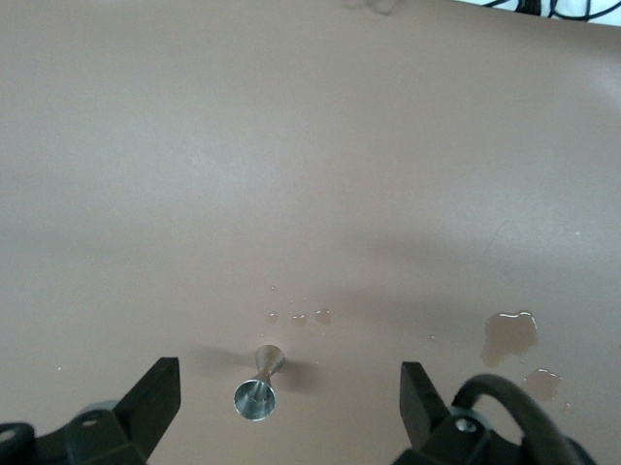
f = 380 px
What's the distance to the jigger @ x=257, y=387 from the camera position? Roughly 44.9 cm
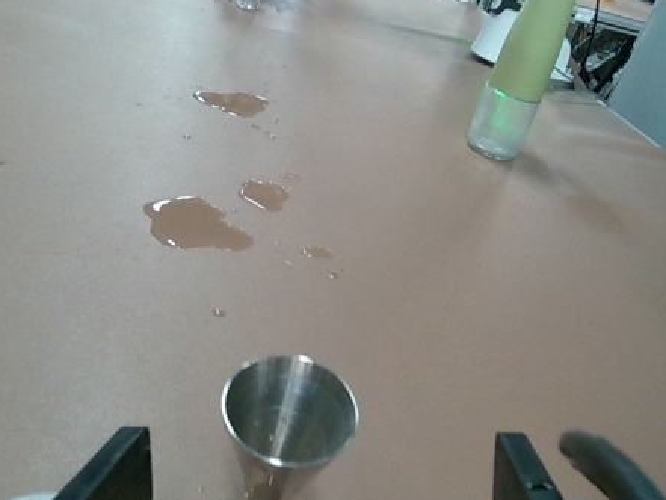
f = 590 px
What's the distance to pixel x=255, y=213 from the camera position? Roughly 52.6 cm
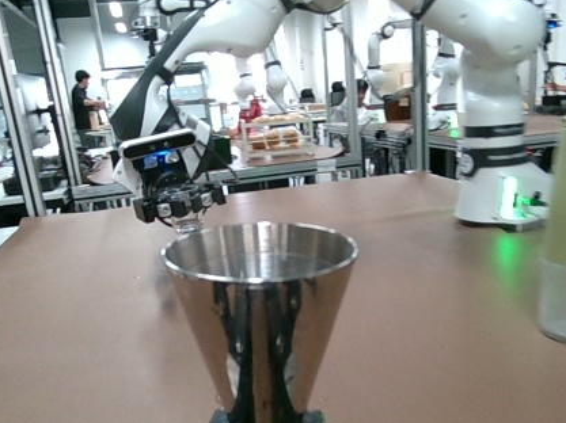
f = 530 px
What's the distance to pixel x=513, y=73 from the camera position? Roughly 94.9 cm
